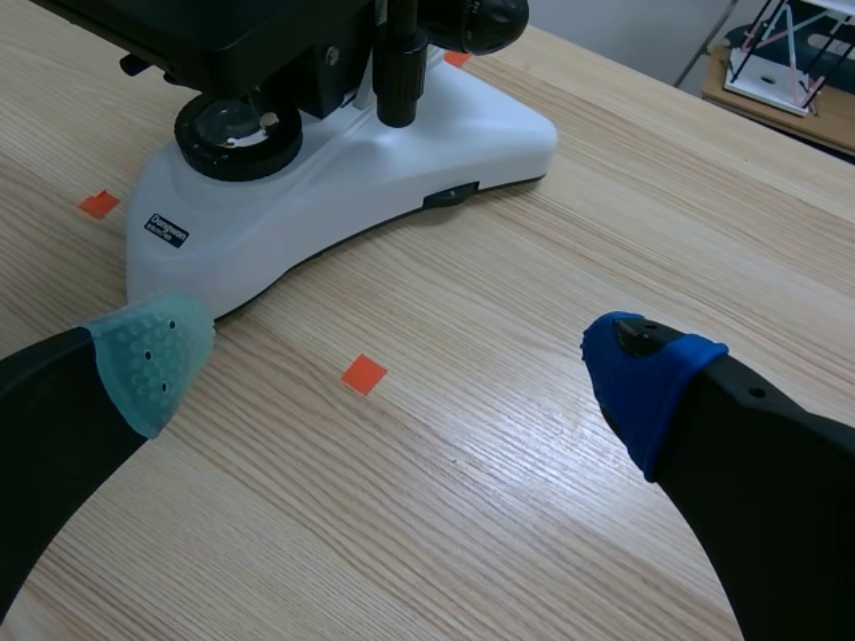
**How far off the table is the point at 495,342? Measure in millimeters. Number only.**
0

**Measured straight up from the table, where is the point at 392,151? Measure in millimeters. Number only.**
60

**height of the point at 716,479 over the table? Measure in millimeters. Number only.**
204

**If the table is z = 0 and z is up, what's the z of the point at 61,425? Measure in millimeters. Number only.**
199

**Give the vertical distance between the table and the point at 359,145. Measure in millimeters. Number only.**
67

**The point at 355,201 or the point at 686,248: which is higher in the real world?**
point at 355,201

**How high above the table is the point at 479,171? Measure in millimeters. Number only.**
33

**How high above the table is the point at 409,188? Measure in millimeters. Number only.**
39

